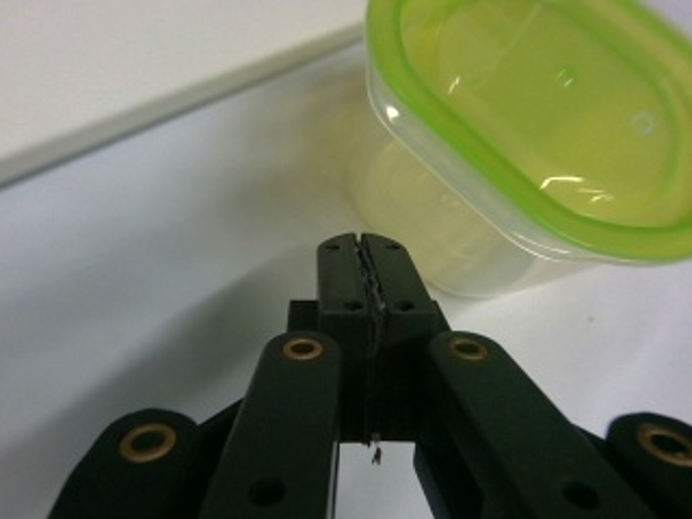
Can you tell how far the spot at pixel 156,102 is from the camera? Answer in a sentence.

In camera coordinates, the spot at pixel 156,102 has a depth of 137 mm.

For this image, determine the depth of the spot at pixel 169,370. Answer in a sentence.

The spot at pixel 169,370 lies at roughly 115 mm from the camera.

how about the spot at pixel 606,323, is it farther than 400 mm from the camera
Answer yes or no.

no

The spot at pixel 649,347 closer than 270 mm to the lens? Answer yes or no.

yes

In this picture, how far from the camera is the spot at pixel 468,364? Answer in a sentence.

The distance from the camera to the spot at pixel 468,364 is 71 mm.

